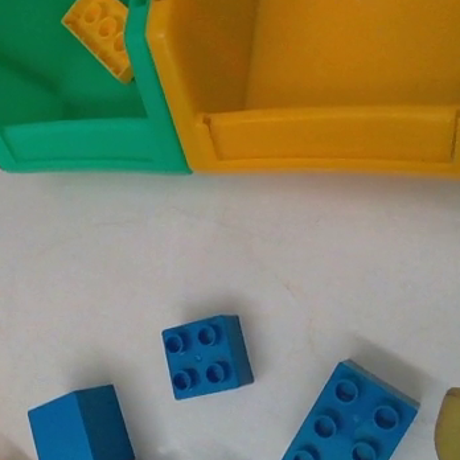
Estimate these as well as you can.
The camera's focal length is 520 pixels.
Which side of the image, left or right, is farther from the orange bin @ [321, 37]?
left
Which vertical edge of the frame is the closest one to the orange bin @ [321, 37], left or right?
right
